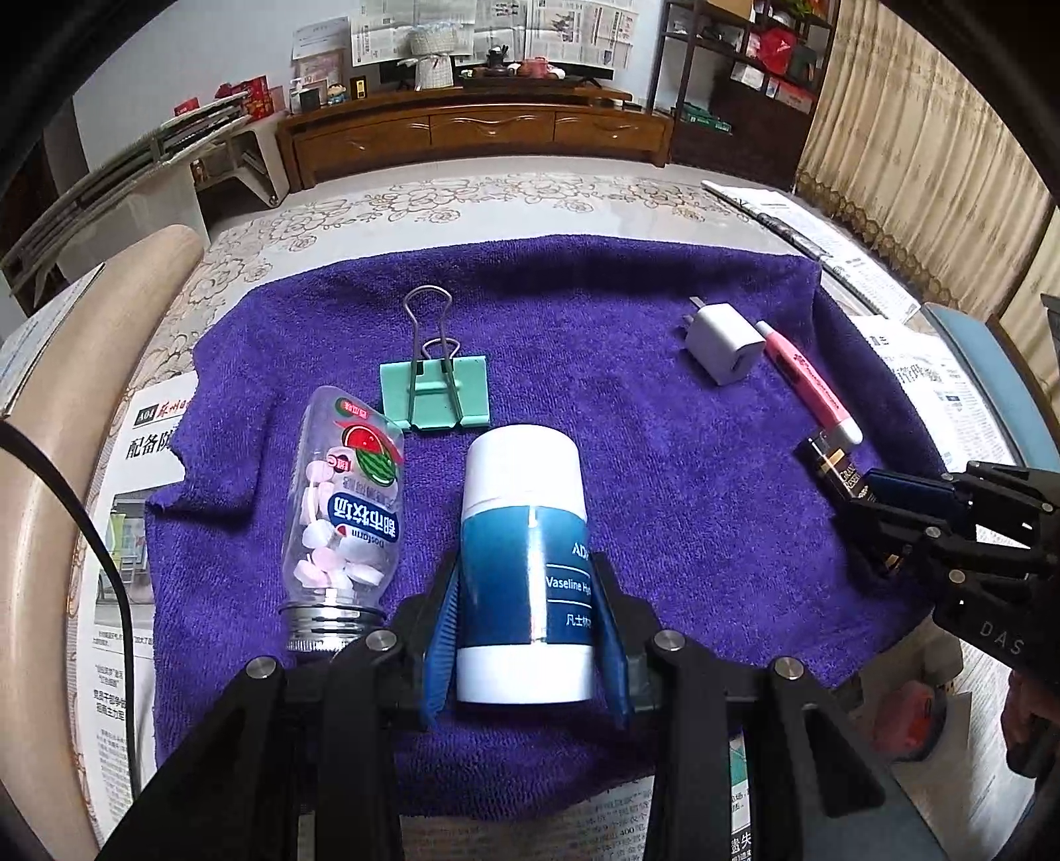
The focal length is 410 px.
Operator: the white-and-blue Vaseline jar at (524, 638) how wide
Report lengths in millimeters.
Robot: 32
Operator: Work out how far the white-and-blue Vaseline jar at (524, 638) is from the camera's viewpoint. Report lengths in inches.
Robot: 3.3
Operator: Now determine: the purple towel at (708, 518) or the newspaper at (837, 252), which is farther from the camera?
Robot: newspaper
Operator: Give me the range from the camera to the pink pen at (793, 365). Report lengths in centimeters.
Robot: 17.5
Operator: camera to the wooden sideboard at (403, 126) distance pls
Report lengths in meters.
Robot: 1.250
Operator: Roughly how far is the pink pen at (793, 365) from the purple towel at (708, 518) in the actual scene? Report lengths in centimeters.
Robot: 10.8
